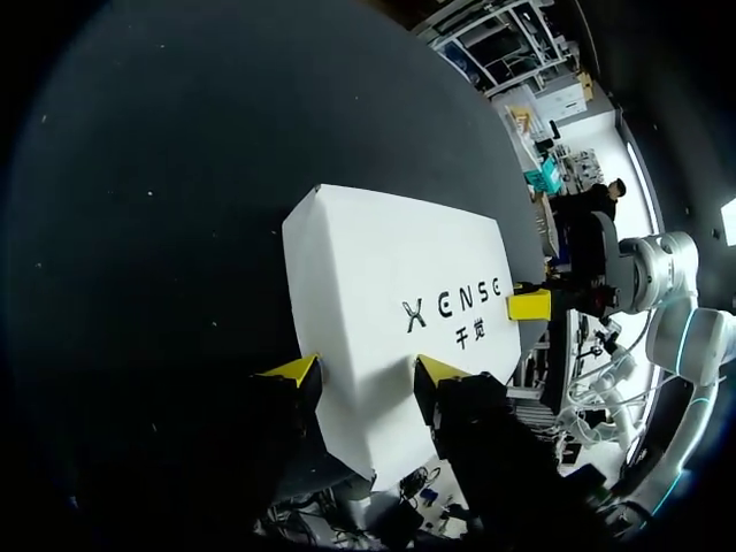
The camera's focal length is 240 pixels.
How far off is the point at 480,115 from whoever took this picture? 16.4 inches
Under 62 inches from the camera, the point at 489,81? no
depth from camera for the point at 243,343 4.0 inches
